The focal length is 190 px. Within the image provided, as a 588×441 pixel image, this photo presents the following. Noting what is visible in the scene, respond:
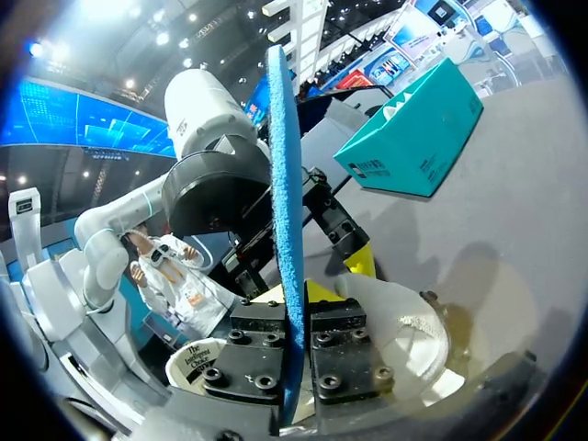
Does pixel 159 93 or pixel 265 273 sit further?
pixel 159 93

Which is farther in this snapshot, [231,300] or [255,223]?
[231,300]

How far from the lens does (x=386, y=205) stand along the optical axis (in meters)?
0.392

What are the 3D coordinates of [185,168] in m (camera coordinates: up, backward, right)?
(0.028, -0.108, -0.072)

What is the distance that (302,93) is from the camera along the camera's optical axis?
19.941 ft

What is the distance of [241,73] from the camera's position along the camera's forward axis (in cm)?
486.7

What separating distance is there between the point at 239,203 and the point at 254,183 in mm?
21

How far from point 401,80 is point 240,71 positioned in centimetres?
534.4

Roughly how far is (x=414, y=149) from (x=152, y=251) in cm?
145.4

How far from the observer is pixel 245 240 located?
7.11 inches

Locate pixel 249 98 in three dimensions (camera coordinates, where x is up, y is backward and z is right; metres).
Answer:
(3.724, -5.507, -1.604)

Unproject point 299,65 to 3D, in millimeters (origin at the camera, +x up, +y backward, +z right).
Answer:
(5302, -5627, 62)

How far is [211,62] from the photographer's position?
153.89 inches

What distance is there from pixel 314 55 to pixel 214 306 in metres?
7.823

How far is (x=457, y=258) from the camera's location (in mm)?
151

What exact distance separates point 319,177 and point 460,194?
225 mm

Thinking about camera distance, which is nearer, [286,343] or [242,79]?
[286,343]

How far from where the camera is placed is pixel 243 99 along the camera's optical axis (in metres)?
5.480

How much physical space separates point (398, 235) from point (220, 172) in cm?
27.5

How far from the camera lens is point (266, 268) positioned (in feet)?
2.865

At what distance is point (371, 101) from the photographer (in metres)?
2.382

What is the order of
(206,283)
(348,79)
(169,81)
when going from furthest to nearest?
(348,79) → (169,81) → (206,283)

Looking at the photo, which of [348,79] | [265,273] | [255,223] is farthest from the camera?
[348,79]
